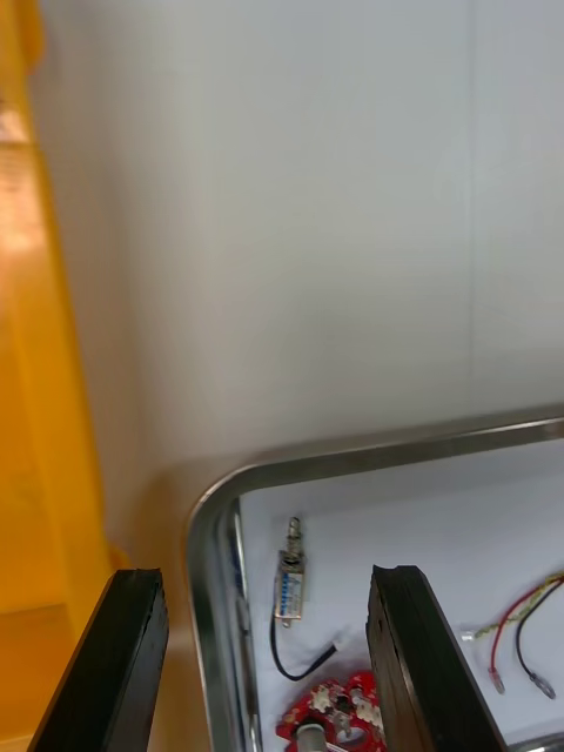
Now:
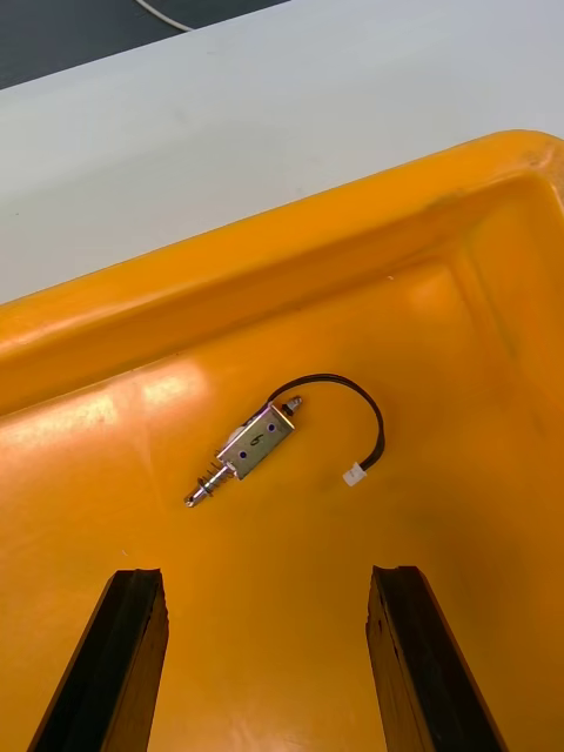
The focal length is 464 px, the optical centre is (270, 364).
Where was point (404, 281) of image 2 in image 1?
out of view
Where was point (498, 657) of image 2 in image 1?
out of view
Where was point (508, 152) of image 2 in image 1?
out of view
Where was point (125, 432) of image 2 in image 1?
out of view
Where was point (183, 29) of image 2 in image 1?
out of view
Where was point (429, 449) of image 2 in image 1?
out of view
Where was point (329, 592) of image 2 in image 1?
out of view
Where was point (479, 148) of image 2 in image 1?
out of view
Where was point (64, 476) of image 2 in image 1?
out of view
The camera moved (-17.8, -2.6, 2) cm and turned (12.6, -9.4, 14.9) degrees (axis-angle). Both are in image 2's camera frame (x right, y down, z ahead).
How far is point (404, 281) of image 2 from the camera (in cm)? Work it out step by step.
In image 1: out of view, so can't triangulate
Depth by eye: about 20.5 cm
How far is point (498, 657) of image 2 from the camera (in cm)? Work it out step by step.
In image 1: out of view, so can't triangulate
Depth by eye: about 19.1 cm
